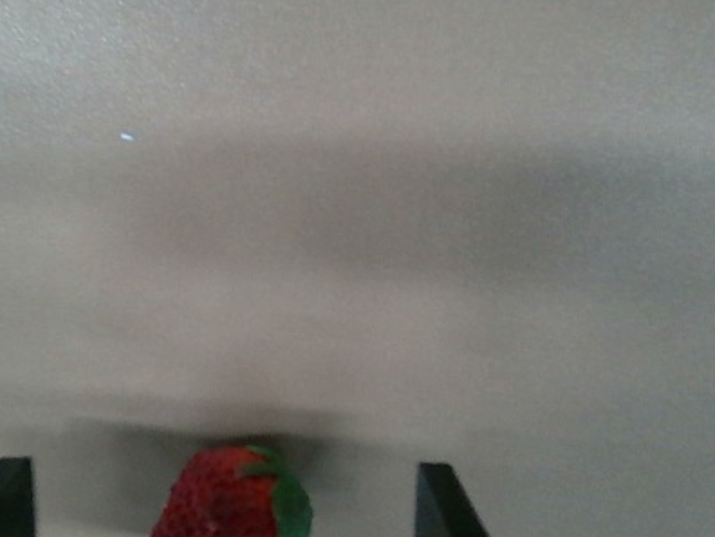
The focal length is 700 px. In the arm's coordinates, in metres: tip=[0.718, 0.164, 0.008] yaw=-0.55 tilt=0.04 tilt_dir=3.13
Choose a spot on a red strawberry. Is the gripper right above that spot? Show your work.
Red strawberry: pixel (233, 521)
Where the gripper would land: (231, 479)
Error right in the image ≈ 0.002 m
Error up in the image ≈ -0.001 m
Image right, in the arm's axes = (cos(yaw), sin(yaw)) = (cos(-0.55), sin(-0.55)) = (0.853, -0.523)
Image up, in the arm's axes = (-sin(yaw), cos(yaw)) = (0.523, 0.853)
Move = error right * image right + error up * image up = 0.002 * (0.853, -0.523) + (-0.001) * (0.523, 0.853) = (0.001, -0.002) m
Target = tip + move = (0.718, 0.164) + (0.001, -0.002) = (0.719, 0.162) m
Length of the move = sqrt(0.001^2 + (-0.002)^2) = 0.002 m
Lined up (within 0.02 m)? 0.002 < 0.02, so yes
